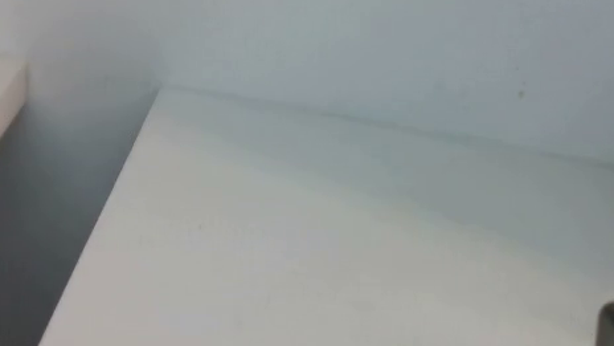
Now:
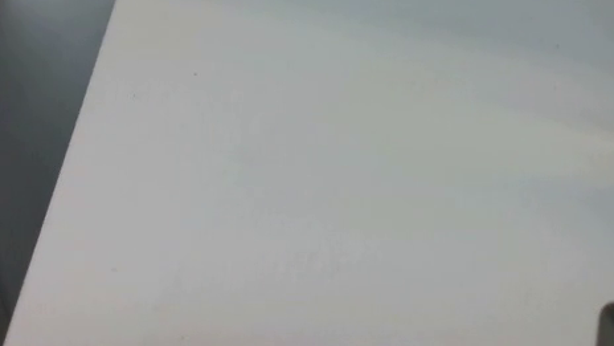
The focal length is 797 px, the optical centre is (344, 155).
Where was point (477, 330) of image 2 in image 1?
out of view
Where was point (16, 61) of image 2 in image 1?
[22, 177]
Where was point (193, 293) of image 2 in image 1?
out of view
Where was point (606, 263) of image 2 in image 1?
out of view
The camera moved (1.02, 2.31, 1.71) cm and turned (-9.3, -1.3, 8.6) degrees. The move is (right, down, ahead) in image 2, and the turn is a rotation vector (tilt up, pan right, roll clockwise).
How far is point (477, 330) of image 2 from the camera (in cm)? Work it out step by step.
Match in image 1: out of view, so can't triangulate
Depth ≈ 29.9 cm
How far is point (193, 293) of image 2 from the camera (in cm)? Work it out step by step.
Match in image 1: out of view, so can't triangulate
Depth ≈ 29.5 cm
